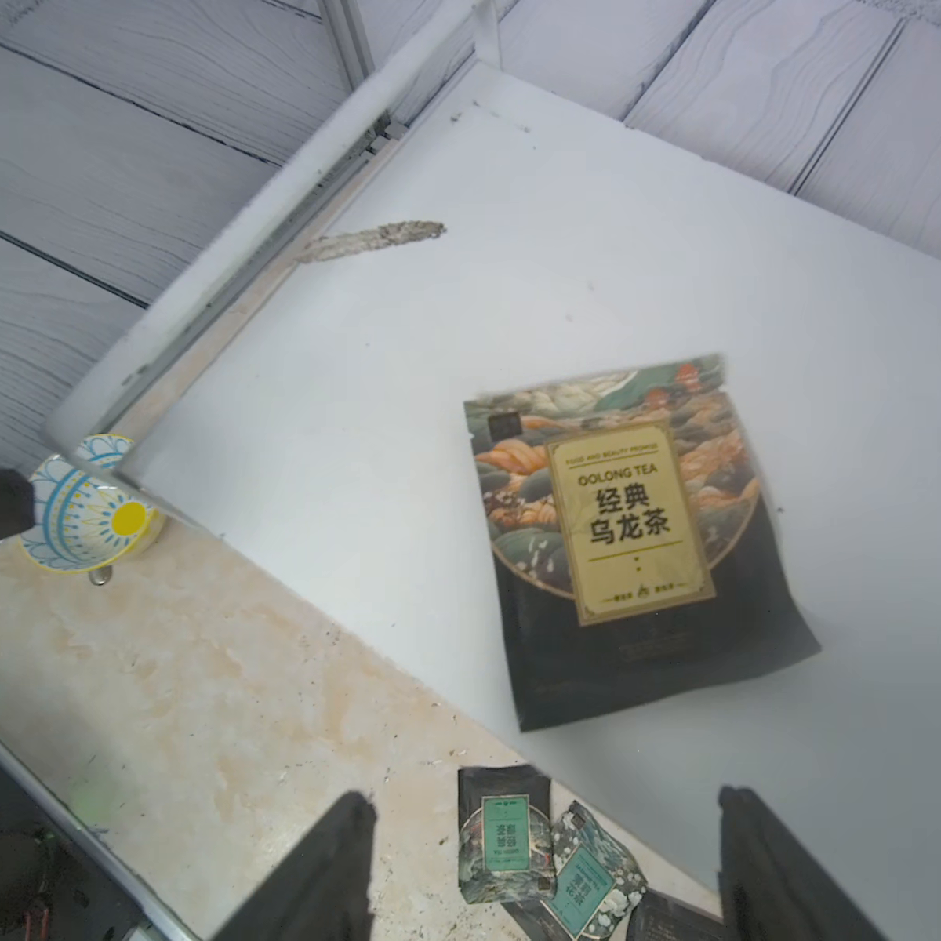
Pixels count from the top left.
Along where the gripper points, the separation between its tips and the oolong tea bag at pixel <506, 870> is 7 inches.
To face the oolong tea bag at pixel <506, 870> head-on, the hand should translate 1 inch to the left and 13 inches down.
